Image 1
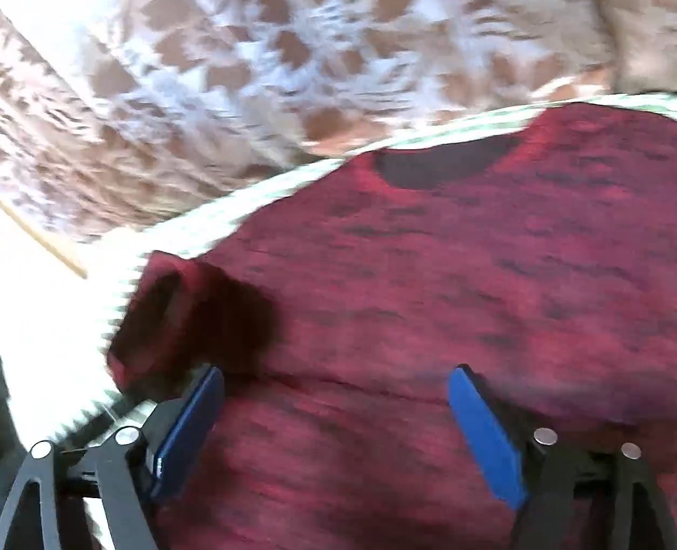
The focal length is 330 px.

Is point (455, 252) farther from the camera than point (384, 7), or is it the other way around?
point (384, 7)
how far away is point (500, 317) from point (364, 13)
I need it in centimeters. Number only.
28.8
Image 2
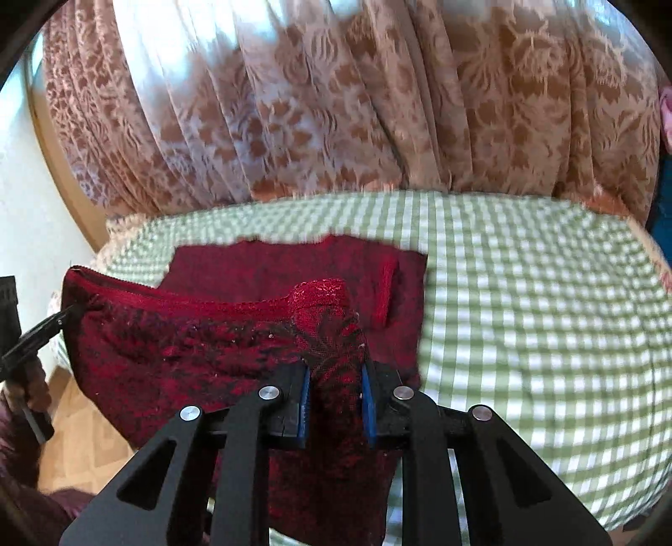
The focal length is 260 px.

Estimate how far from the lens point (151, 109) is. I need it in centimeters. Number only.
40.1
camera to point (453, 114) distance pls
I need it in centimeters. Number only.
32.2
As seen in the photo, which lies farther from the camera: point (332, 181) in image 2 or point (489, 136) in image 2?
point (332, 181) in image 2
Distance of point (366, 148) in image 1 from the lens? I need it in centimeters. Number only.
35.8
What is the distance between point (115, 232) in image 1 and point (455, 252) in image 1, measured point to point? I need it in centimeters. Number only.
91.0
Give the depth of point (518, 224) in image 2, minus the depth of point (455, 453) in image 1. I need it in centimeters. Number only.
23.1
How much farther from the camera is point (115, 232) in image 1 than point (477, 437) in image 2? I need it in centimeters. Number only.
71.0
